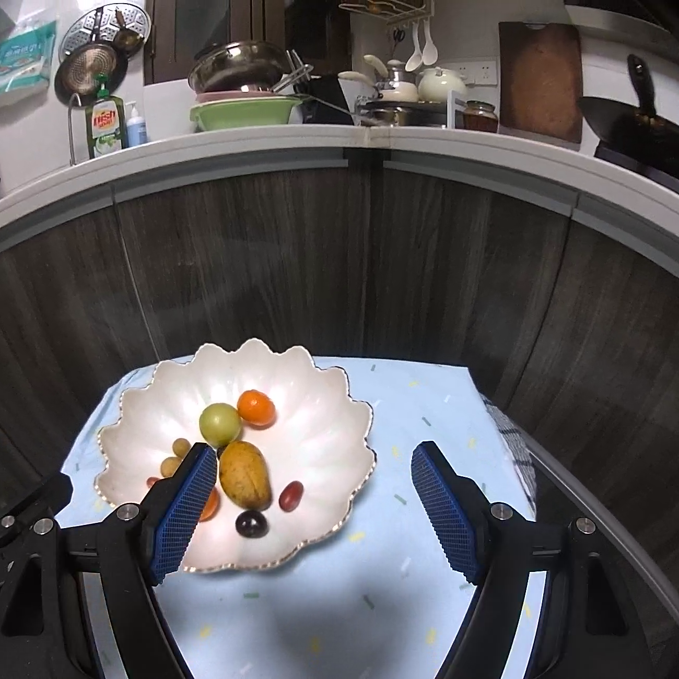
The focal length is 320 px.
<question>Which way along the image's horizontal axis does the dish soap bottle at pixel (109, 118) need to go to meet the orange at pixel (255, 406)? Reply with left or right.</question>
<answer>right</answer>
<question>relative to the camera, is the white scalloped bowl at pixel (315, 442) farther or closer than the dish soap bottle?</question>
<answer>closer</answer>
<question>Looking at the frame, which way is the white scalloped bowl at pixel (315, 442) from the dish soap bottle, up or down?</question>
<answer>down</answer>
